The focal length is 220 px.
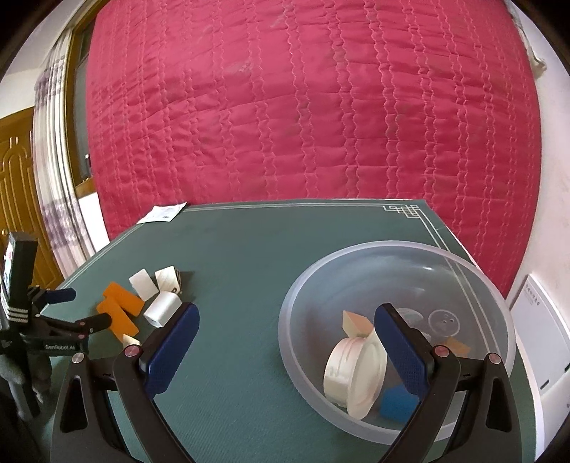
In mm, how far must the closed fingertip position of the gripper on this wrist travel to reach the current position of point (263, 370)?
84

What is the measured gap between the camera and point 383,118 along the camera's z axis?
0.400 metres

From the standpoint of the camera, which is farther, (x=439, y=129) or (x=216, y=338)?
(x=439, y=129)

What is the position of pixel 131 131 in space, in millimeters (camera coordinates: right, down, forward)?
(-519, -370, 535)

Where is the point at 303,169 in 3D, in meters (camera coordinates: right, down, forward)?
(0.042, -0.170, 0.501)

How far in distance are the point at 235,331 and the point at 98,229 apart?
1036 millimetres

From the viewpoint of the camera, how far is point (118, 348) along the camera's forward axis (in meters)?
0.177

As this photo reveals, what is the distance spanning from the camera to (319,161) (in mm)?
485

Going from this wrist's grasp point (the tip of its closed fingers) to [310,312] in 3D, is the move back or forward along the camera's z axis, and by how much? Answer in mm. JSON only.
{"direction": "forward", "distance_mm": 71}

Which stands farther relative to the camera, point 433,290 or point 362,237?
point 362,237

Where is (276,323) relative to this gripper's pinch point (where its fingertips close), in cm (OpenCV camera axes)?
(-1.0, 4.7, 8.1)

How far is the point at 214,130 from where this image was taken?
0.495m

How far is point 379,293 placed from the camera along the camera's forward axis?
8.66 inches

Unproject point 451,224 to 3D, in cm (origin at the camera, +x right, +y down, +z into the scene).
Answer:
(43.7, -4.4, 45.7)

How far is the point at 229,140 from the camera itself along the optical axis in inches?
19.74

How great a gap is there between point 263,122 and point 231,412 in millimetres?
536

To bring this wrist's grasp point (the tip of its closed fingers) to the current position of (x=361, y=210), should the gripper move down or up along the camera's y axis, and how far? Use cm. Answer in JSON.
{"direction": "up", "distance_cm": 10.0}

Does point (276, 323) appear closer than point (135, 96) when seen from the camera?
Yes

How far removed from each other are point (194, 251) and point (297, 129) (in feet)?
1.141

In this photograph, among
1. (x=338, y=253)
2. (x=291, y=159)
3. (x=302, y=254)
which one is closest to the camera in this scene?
(x=338, y=253)

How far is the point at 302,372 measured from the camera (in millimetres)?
126

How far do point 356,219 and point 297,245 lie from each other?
5.32 inches

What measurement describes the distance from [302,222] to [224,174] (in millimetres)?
275

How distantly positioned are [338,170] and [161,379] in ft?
1.658

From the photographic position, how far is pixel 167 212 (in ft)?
1.838

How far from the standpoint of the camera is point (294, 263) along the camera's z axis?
30.0 cm

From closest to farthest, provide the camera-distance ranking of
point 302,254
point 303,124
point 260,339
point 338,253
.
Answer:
point 260,339
point 338,253
point 302,254
point 303,124
